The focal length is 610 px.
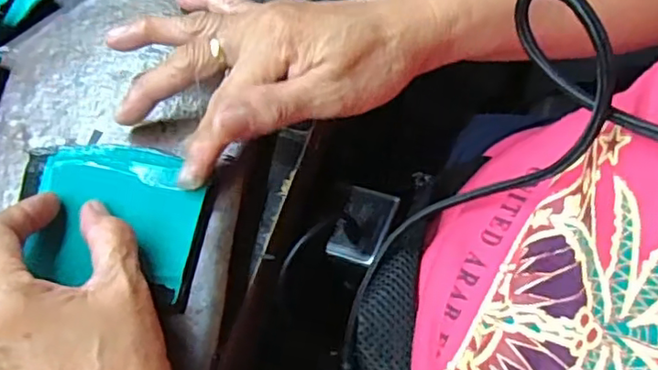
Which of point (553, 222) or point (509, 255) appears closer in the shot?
point (553, 222)

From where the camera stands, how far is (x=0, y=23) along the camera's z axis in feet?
1.16

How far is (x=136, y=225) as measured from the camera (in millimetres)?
299

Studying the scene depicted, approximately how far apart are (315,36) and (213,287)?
0.13 m

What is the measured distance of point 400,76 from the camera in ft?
0.97

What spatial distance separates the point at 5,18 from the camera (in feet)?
1.17

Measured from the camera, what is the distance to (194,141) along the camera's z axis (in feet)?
0.97

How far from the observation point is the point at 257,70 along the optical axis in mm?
284

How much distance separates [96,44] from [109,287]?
160 mm

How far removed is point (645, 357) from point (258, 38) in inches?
8.06

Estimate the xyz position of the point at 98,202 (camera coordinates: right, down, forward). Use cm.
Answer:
(-11.3, 0.9, 29.6)

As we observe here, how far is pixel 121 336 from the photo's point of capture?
24.4 centimetres

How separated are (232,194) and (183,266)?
1.87 inches

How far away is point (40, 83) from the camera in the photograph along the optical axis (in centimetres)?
33.9

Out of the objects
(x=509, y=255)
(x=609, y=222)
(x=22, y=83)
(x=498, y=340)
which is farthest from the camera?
(x=22, y=83)

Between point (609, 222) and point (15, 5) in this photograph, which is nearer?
point (609, 222)

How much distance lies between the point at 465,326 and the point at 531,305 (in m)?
0.04

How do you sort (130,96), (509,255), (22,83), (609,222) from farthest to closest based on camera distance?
(22,83), (130,96), (509,255), (609,222)

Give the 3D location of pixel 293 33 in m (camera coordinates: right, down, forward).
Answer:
(-0.017, -0.071, 0.281)

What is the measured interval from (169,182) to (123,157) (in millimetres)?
30

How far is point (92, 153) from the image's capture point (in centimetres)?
31.6

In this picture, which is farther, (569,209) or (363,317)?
(363,317)

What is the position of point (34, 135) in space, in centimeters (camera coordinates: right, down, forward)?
(-15.9, -2.7, 32.5)
